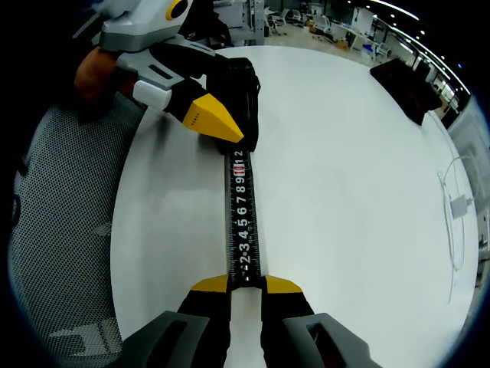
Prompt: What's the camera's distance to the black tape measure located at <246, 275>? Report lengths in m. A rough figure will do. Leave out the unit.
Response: 0.11

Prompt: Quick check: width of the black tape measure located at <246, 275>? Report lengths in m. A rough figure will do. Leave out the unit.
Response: 0.02

